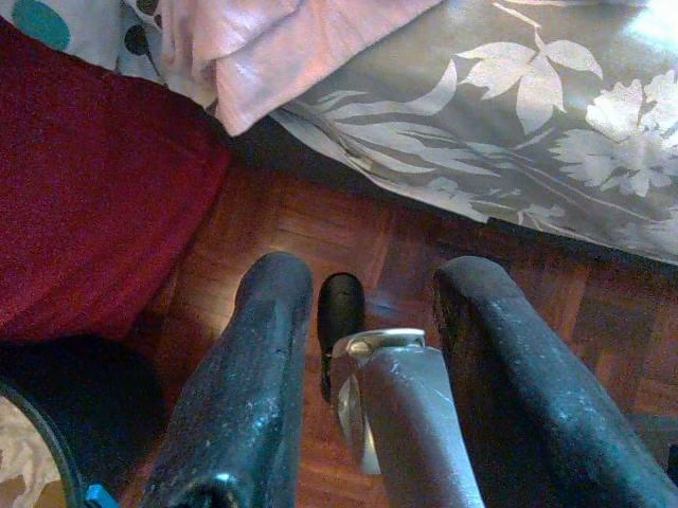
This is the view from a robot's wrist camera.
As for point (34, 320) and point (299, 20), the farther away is point (34, 320).
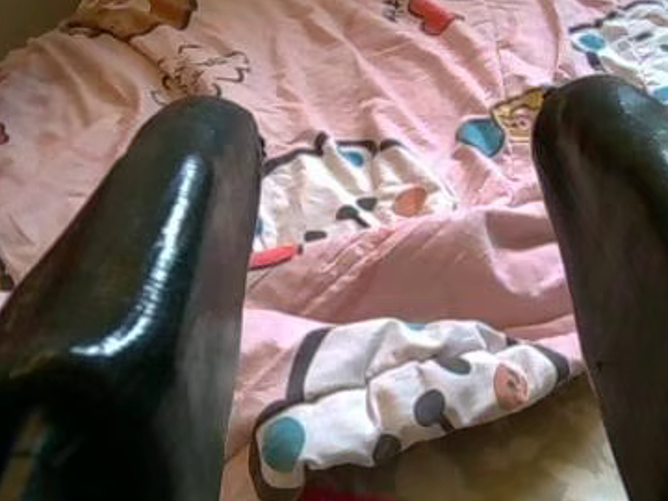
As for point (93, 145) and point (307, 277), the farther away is point (93, 145).
